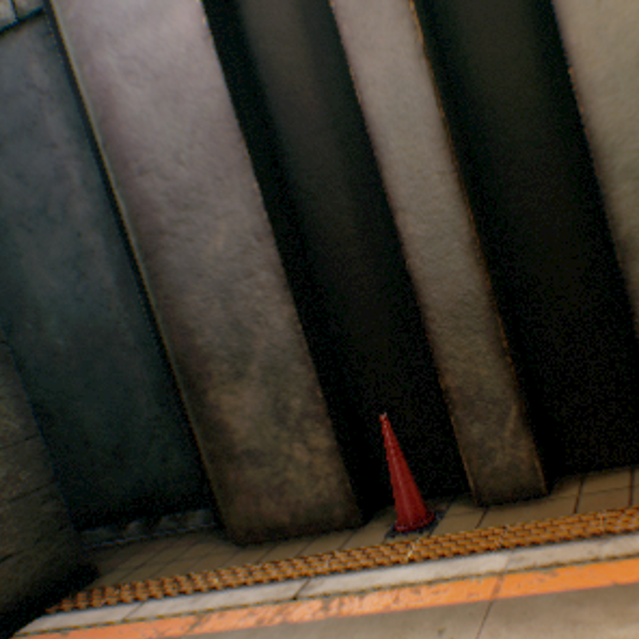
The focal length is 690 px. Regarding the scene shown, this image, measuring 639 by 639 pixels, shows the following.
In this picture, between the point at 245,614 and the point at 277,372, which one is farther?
the point at 277,372

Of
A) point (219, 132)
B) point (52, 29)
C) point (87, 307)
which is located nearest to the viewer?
point (219, 132)

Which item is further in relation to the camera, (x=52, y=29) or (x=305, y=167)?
(x=52, y=29)

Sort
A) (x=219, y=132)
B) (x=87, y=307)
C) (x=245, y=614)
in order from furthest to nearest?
1. (x=87, y=307)
2. (x=219, y=132)
3. (x=245, y=614)

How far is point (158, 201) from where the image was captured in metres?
5.52

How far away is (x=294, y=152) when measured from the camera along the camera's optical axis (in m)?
5.37

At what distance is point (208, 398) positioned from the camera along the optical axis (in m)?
5.61

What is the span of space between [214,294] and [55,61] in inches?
118

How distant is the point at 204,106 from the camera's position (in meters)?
5.23

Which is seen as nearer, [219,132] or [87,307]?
[219,132]

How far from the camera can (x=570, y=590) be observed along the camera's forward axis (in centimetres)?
322

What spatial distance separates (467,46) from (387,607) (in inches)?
143

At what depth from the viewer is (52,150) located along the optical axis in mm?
7017

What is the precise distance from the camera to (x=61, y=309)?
23.8 ft

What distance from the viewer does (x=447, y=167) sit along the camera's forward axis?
4487mm

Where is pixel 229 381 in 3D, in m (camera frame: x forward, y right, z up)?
(5.49, -0.64, -0.49)

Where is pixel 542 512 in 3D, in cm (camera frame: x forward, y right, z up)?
(425, 146, -126)

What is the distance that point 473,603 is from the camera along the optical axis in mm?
3441

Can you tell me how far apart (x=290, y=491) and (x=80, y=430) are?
2.93m

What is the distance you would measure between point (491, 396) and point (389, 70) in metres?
2.26

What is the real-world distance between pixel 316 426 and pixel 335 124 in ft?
7.34

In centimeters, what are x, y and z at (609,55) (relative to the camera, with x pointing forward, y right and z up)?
(397, 174, 158)

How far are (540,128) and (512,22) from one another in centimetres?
71
